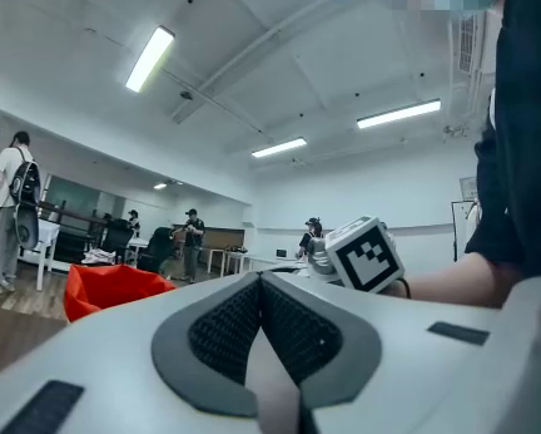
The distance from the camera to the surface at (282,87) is 2.62 m.
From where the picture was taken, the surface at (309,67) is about 2.18 m away.
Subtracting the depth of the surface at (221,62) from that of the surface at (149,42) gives -1.02 m.
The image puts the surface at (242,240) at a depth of 5.21 m.
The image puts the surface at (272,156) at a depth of 4.64 m.
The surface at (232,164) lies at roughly 4.69 m from the camera.
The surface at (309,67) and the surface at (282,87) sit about 0.59 m from each other.
